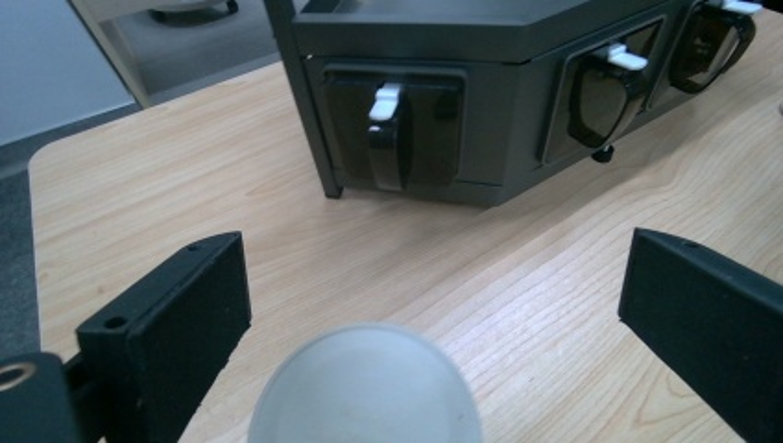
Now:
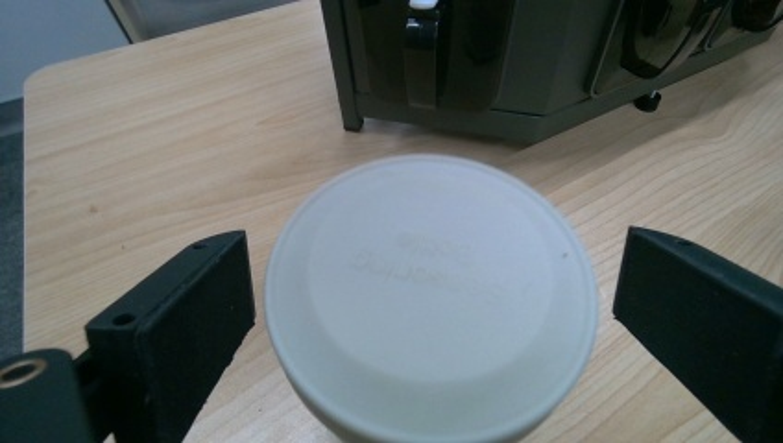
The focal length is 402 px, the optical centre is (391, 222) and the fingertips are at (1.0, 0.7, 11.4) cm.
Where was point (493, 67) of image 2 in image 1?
[452, 149]
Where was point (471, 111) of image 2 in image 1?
[436, 185]
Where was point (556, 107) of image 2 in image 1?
[513, 177]
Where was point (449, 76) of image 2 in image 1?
[414, 159]
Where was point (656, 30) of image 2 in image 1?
[598, 102]
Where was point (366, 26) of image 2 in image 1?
[335, 118]
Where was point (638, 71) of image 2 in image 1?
[584, 139]
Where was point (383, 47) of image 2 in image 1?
[352, 138]
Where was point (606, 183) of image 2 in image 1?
[564, 239]
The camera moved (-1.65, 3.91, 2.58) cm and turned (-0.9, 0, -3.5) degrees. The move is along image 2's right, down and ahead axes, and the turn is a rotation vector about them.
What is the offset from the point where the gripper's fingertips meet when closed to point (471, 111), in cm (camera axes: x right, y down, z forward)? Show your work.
In image 1: (436, 185)
Lens distortion: small
With the camera's turn undone = (436, 185) rotated by (0.9, 0, 3.5) degrees = (438, 181)
Disparity in y = 181 - 111 = 70 px
Pixels from centre = 181 - 222 = -41 px
Depth = (focal length * move down - pixels from centre * move ahead) / disparity = (402 * 3.91 - (-41) * 2.58) / 70 = (1571.82 - (-105.78)) / 70 = 1677.6 / 70 = 24.0 cm
Right of the camera = (x - centre x) * depth / focal length = (471 - 391) * 24.0 / 402 = 4.8 cm
Down from the camera = (y - centre y) * depth / focal length = (111 - 222) * 24.0 / 402 = -6.6 cm
From the fingertips = (right, down, depth) - fingertips = (4.8, -6.6, 24.0) - (1.0, 0.7, 11.4) = (3.8, -7.3, 12.6) cm
Between the fingers? no
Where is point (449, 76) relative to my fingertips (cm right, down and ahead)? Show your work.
In image 1: (414, 159)
Lens distortion: small
With the camera's turn undone = (414, 159) rotated by (0.9, 0, 3.5) degrees = (418, 154)
Disparity in y = 154 - 76 = 78 px
Pixels from centre = 154 - 222 = -68 px
Depth = (focal length * move down - pixels from centre * move ahead) / disparity = (402 * 3.91 - (-68) * 2.58) / 78 = (1571.82 - (-175.44)) / 78 = 1747.26 / 78 = 22.4 cm
Right of the camera = (x - centre x) * depth / focal length = (449 - 391) * 22.4 / 402 = 3.2 cm
Down from the camera = (y - centre y) * depth / focal length = (76 - 222) * 22.4 / 402 = -8.1 cm
From the fingertips = (right, down, depth) - fingertips = (3.2, -8.1, 22.4) - (1.0, 0.7, 11.4) = (2.2, -8.8, 11.0) cm
Between the fingers? no
